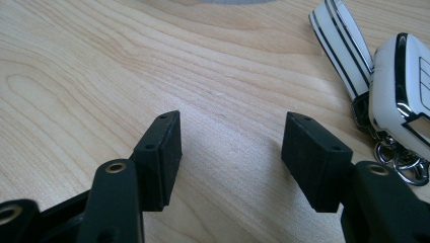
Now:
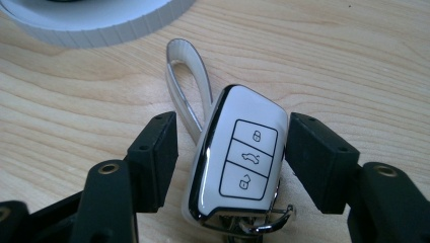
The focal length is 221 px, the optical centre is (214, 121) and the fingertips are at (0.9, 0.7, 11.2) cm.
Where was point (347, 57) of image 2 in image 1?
out of view
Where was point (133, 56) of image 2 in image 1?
[263, 14]
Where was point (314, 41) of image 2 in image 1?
out of view
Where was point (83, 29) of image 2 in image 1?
out of view
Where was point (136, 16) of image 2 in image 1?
out of view
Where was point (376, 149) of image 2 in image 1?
out of view
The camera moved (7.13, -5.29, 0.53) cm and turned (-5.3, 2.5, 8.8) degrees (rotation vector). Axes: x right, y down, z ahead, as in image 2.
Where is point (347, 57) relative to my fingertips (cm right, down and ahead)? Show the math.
Same point in image 1: out of view, so can't triangulate
Estimated depth ~ 14.6 cm
Right of the camera = (x - centre x) * depth / focal length = (347 - 214) * 14.6 / 221 = 8.8 cm
Down from the camera = (y - centre y) * depth / focal length = (57 - 121) * 14.6 / 221 = -4.2 cm
From the fingertips = (right, down, depth) - fingertips = (8.8, -4.2, 14.6) - (0.9, 0.7, 11.2) = (7.9, -4.9, 3.4) cm
Between the fingers? no
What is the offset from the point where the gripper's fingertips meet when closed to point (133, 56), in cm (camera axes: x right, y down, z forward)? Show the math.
Same point in image 1: (263, 14)
Lens distortion: small
Corrected for the turn = (263, 14) rotated by (5.3, -2.5, -8.8) degrees = (236, -17)
Shift in x = 236 - 133 = 103 px
Pixels from centre = 236 - 214 = 22 px
Depth = (focal length * move right - pixels from centre * move ahead) / shift = (221 * 7.13 - 22 * 0.53) / 103 = (1575.73 - 11.66) / 103 = 1564.07 / 103 = 15.2 cm
Right of the camera = (x - centre x) * depth / focal length = (133 - 214) * 15.2 / 221 = -5.6 cm
Down from the camera = (y - centre y) * depth / focal length = (56 - 121) * 15.2 / 221 = -4.5 cm
From the fingertips = (right, down, depth) - fingertips = (-5.6, -4.5, 15.2) - (0.9, 0.7, 11.2) = (-6.5, -5.2, 4.0) cm
Between the fingers? no
